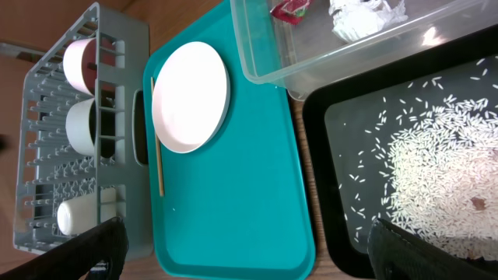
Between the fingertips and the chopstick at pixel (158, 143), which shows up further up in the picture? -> the chopstick at pixel (158, 143)
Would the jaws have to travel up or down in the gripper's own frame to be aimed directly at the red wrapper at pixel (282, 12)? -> up
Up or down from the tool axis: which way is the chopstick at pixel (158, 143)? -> down
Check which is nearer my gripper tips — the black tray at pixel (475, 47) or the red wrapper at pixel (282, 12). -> the black tray
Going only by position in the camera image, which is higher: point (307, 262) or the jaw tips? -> the jaw tips
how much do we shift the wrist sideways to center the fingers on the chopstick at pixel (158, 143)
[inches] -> left by 6.8 inches
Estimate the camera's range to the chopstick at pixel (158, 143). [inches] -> about 19.0 inches
